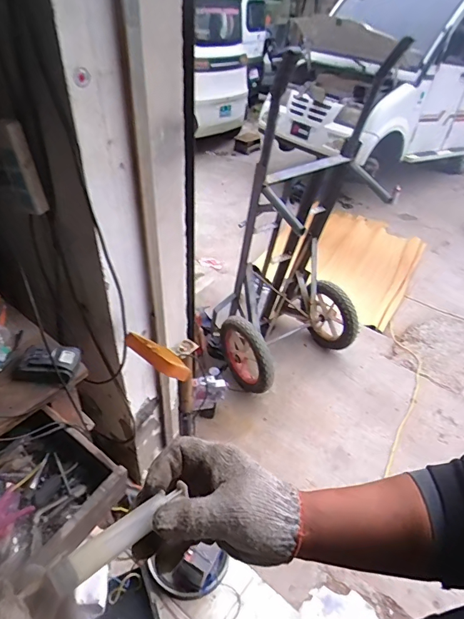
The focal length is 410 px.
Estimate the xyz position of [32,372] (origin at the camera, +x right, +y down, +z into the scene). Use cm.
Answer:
(-39.1, 12.3, 79.9)

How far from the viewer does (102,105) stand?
71.6 cm

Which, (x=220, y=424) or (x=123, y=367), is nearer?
(x=123, y=367)

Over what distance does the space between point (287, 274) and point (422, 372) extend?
2.873 feet

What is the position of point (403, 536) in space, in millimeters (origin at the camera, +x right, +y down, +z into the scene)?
(148, 196, 353)

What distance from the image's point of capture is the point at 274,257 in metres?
1.80

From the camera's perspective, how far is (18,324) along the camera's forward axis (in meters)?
0.93

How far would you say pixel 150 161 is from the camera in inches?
32.78

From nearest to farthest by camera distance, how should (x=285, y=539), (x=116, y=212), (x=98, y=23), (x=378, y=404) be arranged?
(x=285, y=539)
(x=98, y=23)
(x=116, y=212)
(x=378, y=404)

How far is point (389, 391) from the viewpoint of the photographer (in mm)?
1957

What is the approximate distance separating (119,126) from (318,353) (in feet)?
5.17

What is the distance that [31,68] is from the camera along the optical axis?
2.226ft

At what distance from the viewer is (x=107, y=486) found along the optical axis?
750 mm

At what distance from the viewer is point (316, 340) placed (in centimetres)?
214.1

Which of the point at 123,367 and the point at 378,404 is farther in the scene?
the point at 378,404

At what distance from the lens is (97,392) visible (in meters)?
1.27

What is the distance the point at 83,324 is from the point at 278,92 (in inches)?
36.70

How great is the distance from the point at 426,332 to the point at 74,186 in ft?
8.05

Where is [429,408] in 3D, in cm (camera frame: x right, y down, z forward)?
(91.5, 45.8, 188.8)

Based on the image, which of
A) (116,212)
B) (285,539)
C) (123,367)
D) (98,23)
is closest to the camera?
(285,539)

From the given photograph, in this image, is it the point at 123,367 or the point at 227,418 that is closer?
the point at 123,367

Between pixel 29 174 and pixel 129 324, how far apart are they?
1.339 feet

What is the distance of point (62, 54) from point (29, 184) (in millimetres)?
259
